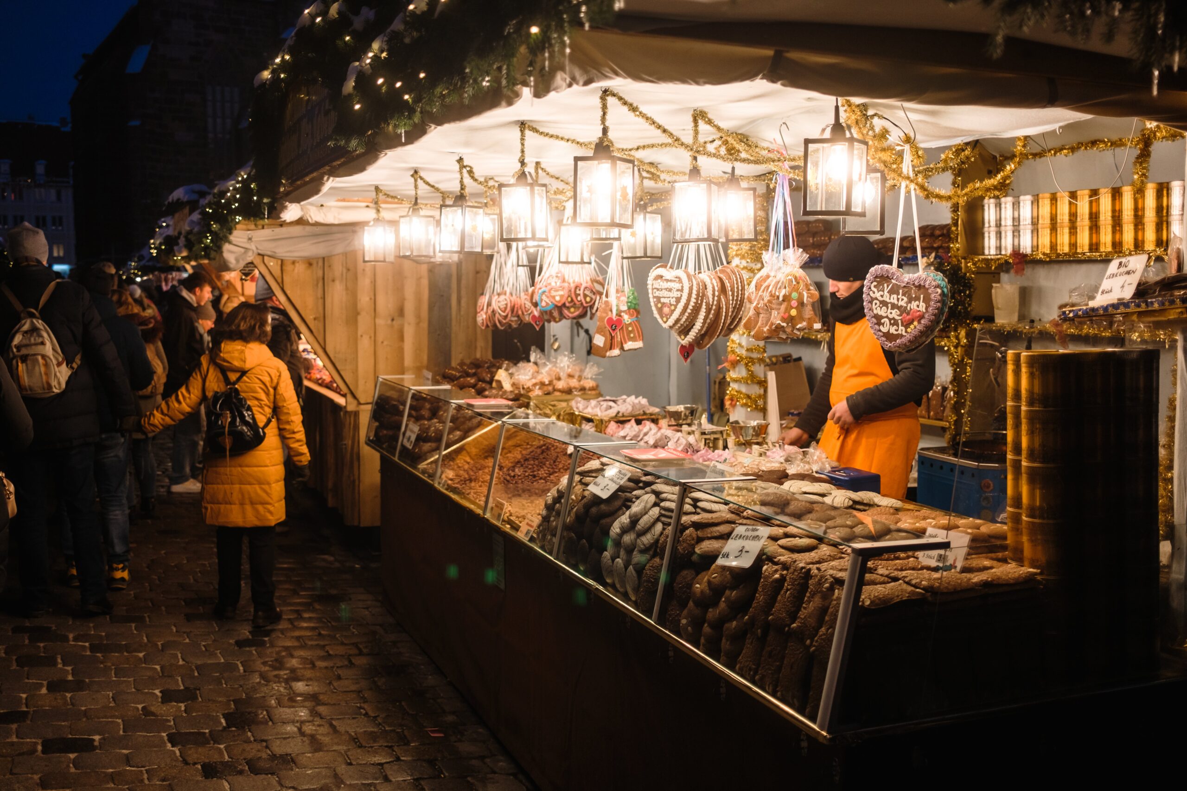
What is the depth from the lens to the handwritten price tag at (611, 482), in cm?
383.4
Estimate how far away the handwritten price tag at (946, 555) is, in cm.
265.6
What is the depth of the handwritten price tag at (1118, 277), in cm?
368.2
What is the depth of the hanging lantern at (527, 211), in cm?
549.6
